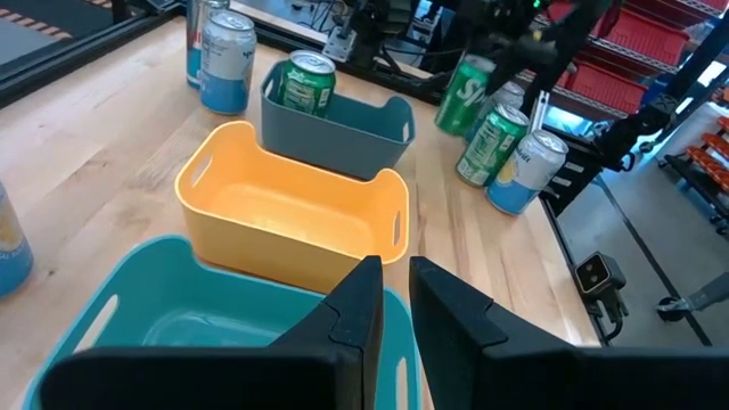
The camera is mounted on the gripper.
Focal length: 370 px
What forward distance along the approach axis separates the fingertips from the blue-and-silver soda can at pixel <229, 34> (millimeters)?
Still 398 mm.
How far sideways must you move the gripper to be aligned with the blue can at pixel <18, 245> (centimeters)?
26.2 cm left, more or less.
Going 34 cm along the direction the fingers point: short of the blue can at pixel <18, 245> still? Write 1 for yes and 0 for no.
0
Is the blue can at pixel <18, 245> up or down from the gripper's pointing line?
It's down.
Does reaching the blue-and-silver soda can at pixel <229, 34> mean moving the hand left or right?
The blue-and-silver soda can at pixel <229, 34>? left.
